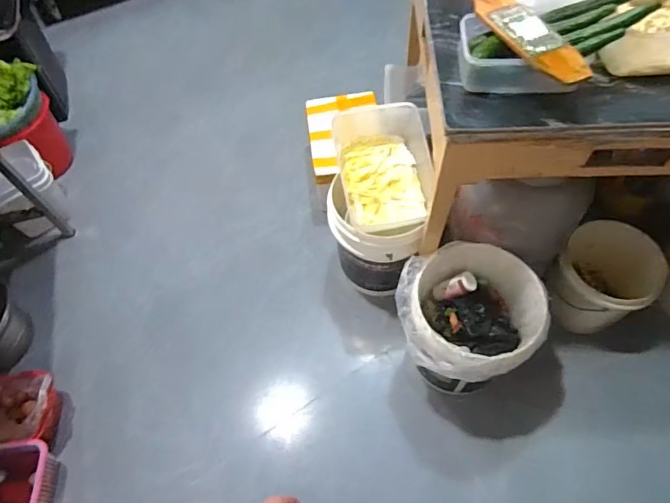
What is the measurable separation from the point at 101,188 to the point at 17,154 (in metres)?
0.336

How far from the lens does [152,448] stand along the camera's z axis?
4.676 feet

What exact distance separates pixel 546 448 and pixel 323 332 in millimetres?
725

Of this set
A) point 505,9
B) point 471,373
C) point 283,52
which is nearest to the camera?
point 505,9

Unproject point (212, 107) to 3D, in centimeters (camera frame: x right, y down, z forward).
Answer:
(-57.9, -67.6, 222.0)

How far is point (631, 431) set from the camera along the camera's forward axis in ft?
4.436

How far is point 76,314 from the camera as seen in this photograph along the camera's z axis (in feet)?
5.145

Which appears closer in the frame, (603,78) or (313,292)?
(603,78)

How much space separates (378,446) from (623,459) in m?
0.681

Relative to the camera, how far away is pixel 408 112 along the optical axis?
1.324 metres

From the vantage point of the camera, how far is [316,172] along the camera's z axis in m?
1.593

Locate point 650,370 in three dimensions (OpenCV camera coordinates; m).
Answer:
(0.932, 0.350, 1.410)

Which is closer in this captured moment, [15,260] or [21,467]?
[21,467]

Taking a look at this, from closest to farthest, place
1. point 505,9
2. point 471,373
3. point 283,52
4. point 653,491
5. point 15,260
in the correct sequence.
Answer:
point 505,9 < point 471,373 < point 653,491 < point 15,260 < point 283,52

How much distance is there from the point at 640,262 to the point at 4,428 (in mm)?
1943

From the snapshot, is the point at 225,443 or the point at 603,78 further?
the point at 225,443

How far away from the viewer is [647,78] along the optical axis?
0.938m

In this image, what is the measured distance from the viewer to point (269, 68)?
243.3 cm

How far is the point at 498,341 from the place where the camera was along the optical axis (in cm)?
123.4

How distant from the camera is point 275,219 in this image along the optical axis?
1812mm

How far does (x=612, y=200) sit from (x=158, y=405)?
1.670 meters

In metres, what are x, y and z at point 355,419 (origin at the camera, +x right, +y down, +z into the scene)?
(0.059, 0.489, 1.382)

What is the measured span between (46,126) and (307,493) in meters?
1.556
